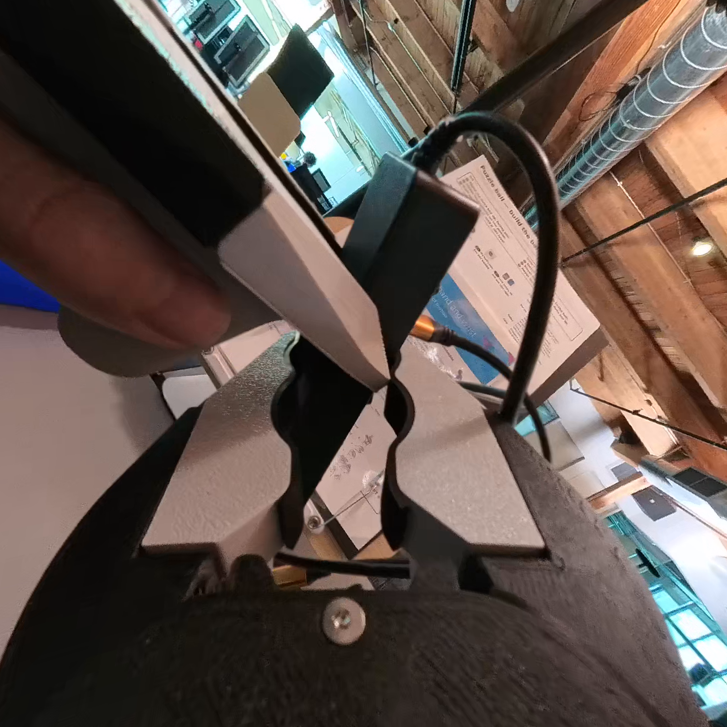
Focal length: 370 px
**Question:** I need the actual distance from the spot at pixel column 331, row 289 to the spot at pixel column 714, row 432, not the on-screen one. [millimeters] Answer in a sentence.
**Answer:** A straight line from the spot at pixel column 331, row 289 to the spot at pixel column 714, row 432 would be 6679 millimeters long.

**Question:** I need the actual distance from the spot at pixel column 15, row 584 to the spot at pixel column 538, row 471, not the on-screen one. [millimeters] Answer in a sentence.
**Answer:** A straight line from the spot at pixel column 15, row 584 to the spot at pixel column 538, row 471 would be 294 millimeters long.

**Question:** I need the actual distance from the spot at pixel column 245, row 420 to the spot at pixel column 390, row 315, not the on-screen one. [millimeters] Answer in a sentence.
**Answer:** A straight line from the spot at pixel column 245, row 420 to the spot at pixel column 390, row 315 would be 48 millimeters long.

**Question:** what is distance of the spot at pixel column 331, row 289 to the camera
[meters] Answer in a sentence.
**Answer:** Relative to the camera, the spot at pixel column 331, row 289 sits at a depth of 0.077 meters.

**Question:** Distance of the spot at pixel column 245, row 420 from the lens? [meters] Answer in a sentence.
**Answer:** The spot at pixel column 245, row 420 lies at roughly 0.087 meters from the camera.

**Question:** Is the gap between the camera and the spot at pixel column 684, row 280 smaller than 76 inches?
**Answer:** No.

